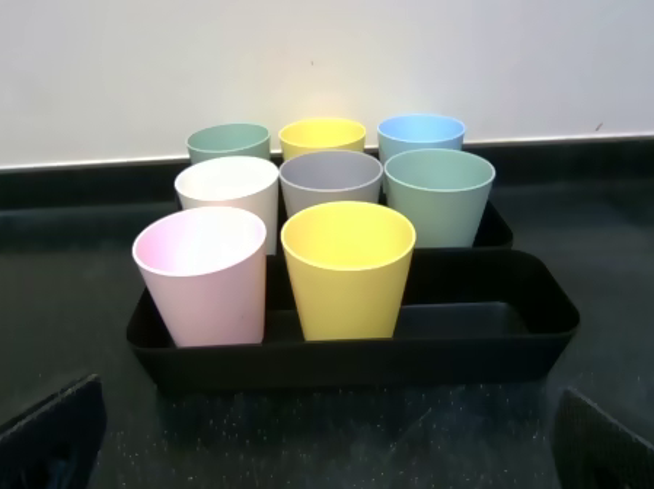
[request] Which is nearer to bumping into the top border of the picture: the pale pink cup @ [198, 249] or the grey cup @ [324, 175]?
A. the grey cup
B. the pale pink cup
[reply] A
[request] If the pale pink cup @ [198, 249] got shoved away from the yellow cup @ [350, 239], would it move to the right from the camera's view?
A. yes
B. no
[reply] B
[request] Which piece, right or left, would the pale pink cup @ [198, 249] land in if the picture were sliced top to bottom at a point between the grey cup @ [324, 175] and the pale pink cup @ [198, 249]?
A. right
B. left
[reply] B
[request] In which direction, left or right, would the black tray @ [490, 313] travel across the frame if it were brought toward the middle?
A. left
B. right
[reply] A
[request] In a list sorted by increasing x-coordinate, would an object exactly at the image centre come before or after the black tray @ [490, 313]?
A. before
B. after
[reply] A
